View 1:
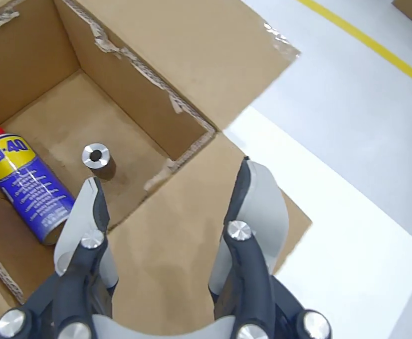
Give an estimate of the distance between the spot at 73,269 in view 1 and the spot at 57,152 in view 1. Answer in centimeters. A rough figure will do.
35 cm
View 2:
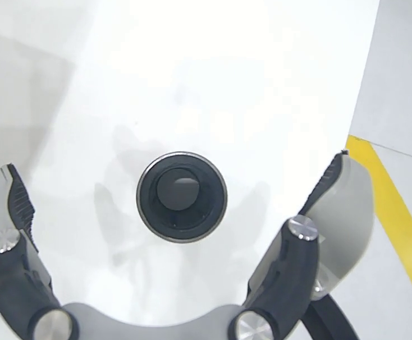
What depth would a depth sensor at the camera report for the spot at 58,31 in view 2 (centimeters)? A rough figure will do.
21 cm
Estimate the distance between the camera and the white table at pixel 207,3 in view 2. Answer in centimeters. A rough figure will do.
22 cm
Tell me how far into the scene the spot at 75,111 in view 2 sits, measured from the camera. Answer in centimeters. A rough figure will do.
21 cm
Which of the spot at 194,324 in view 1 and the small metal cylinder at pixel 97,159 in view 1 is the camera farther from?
the small metal cylinder at pixel 97,159 in view 1
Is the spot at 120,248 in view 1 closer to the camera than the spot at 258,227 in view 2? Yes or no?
yes
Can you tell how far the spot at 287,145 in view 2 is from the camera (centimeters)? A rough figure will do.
23 cm
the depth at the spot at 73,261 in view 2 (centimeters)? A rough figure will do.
21 cm
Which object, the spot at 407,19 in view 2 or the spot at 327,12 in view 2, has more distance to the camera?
the spot at 407,19 in view 2
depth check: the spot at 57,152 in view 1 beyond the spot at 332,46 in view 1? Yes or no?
no
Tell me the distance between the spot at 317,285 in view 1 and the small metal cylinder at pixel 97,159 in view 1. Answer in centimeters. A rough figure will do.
38 cm
